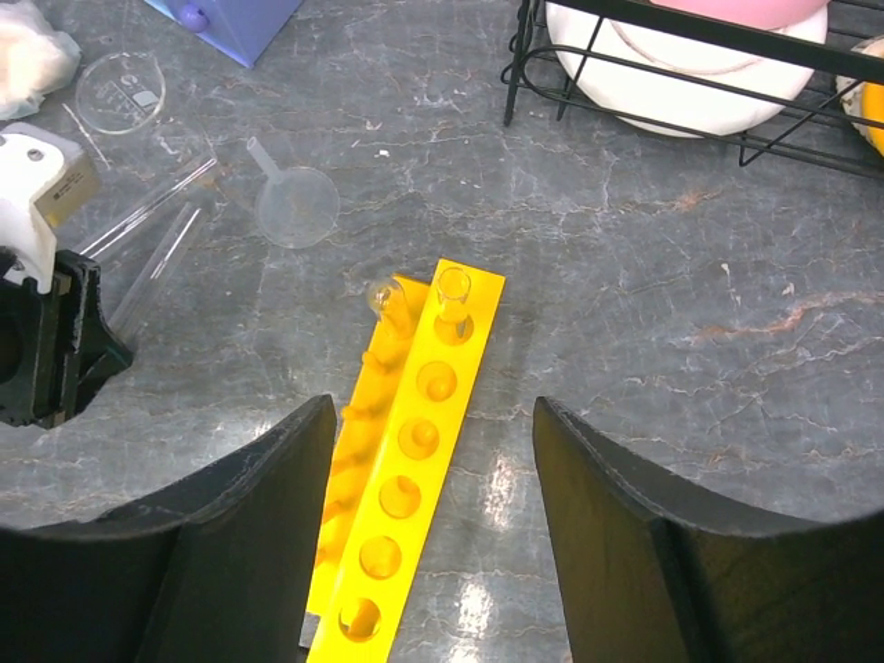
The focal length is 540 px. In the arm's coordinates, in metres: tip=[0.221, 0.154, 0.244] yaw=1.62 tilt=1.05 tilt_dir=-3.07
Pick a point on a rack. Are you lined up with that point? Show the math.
Rack: at (415, 457)
Going straight down, the gripper lands at: (444, 419)
Error right in the picture ≈ -0.015 m
Error up in the picture ≈ -0.019 m
Picture right, in the arm's axes = (cos(yaw), sin(yaw)) = (cos(1.62), sin(1.62)) = (-0.049, 0.999)
Picture up, in the arm's axes = (-sin(yaw), cos(yaw)) = (-0.999, -0.049)
Move = error right · picture right + error up · picture up = -0.015 · (-0.049, 0.999) + (-0.019) · (-0.999, -0.049) = (0.020, -0.014) m
New position = tip + move = (0.221, 0.154) + (0.020, -0.014) = (0.241, 0.140) m
Distance to move = √(0.020² + (-0.014)²) = 0.024 m
Lined up (within 0.02 m)? 0.024 ≥ 0.02, so no
